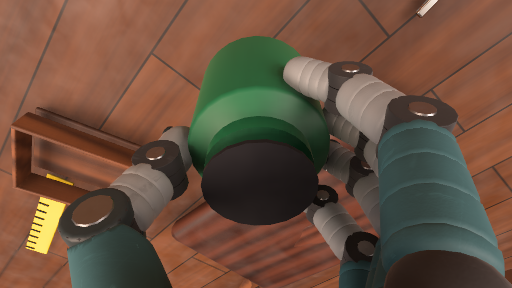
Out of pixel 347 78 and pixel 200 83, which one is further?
pixel 200 83

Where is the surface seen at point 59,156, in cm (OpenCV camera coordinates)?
(-25.0, 1.6, 35.3)

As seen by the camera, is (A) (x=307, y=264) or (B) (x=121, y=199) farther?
(A) (x=307, y=264)

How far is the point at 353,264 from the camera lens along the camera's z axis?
0.376 ft

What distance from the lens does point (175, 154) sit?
0.120 m

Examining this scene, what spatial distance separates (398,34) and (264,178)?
231 mm

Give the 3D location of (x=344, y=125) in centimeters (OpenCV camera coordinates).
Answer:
(3.9, -0.8, 12.2)

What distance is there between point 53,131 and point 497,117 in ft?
1.608

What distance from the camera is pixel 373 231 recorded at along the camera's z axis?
0.389 meters

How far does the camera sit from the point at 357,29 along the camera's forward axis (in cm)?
25.8

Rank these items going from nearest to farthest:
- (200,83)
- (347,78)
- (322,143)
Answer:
(347,78), (322,143), (200,83)

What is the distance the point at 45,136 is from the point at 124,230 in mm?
269

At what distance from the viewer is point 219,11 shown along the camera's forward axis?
0.824ft

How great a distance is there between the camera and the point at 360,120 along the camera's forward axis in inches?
3.59

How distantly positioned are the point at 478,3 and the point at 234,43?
0.233 meters

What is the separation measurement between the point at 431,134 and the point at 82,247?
10.2 cm

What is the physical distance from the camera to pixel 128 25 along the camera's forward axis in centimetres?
26.0

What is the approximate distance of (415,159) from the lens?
0.061 metres

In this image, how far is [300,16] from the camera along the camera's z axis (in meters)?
0.252

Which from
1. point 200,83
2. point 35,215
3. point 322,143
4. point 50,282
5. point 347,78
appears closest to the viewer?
point 347,78

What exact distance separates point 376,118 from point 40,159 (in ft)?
1.368

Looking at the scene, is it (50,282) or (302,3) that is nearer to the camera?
(302,3)

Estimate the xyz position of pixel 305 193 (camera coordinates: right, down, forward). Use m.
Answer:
(0.021, 0.021, 0.115)
